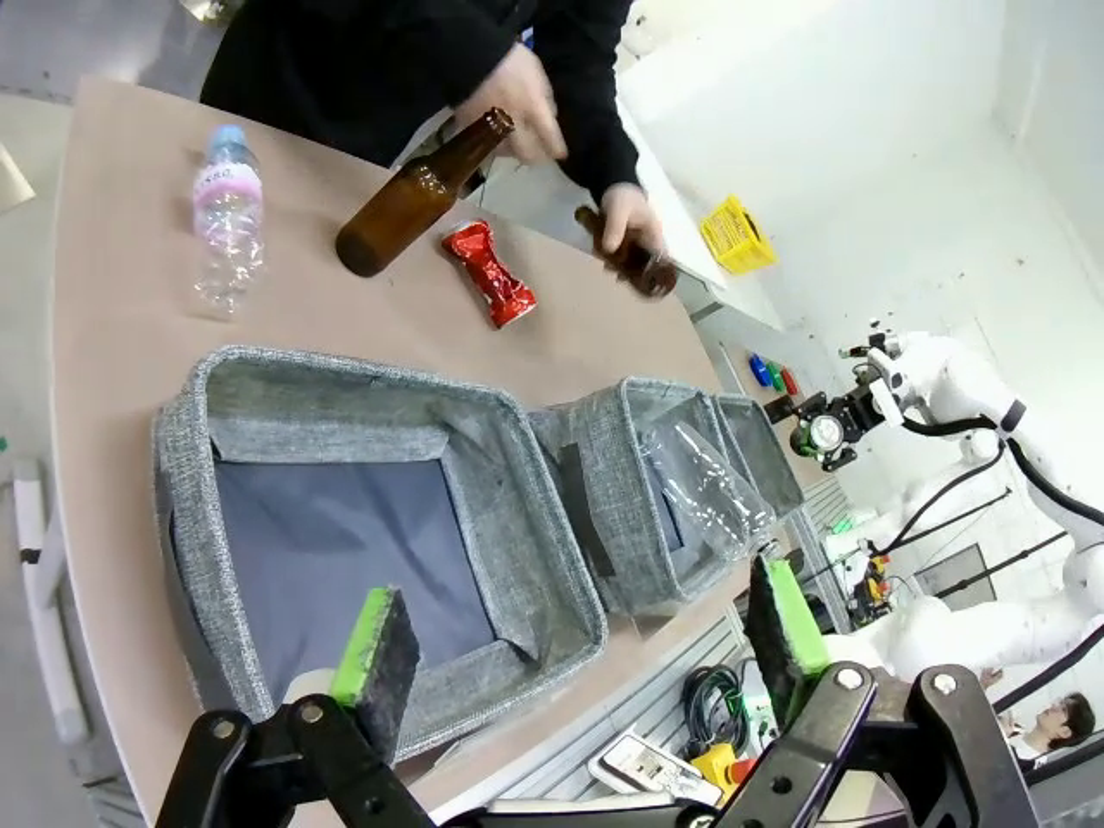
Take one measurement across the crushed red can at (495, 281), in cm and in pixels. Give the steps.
Actual size: about 11.9 cm
Edge pixels: (459, 226), (519, 317)
Apparent size = sqrt((519 - 459)^2 + (317 - 226)^2) = 109 px
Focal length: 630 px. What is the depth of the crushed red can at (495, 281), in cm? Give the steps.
Depth = focal length * actual size / apparent size = 630 * 11.9 / 109 = 68.8 cm
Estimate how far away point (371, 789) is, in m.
0.079
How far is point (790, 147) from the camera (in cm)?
247.2
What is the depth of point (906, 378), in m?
0.895
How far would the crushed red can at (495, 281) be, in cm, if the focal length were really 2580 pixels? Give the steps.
Depth = focal length * actual size / apparent size = 2580 * 11.9 / 109 = 281.7 cm
